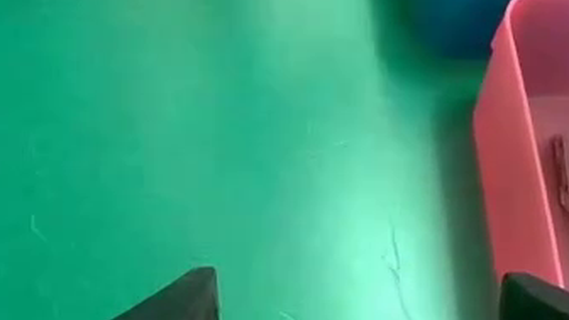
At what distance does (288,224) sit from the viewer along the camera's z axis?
25.5 centimetres

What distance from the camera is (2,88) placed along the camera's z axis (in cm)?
28.7

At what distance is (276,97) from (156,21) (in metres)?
0.080

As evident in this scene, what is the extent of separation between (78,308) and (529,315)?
0.202 metres

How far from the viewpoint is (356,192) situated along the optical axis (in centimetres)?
26.1

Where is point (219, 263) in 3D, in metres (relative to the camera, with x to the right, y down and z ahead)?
(-0.029, 0.047, 0.247)

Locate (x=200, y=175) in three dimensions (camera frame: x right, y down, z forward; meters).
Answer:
(-0.040, 0.008, 0.266)

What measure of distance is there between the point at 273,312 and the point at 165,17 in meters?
0.170

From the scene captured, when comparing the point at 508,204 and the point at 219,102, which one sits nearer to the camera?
the point at 508,204

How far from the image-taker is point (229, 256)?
0.816ft

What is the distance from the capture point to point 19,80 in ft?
0.950

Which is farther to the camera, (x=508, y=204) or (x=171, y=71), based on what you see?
(x=171, y=71)

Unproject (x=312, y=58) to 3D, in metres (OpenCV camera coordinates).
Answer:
(0.015, -0.053, 0.295)

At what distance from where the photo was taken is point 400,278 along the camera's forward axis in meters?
0.243

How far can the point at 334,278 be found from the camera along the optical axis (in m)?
0.243

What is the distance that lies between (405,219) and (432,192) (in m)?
0.020

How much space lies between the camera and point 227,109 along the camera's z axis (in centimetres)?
28.2

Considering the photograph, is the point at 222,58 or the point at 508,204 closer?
the point at 508,204

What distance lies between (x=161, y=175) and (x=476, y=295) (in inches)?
6.13

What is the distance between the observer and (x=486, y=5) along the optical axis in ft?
0.803
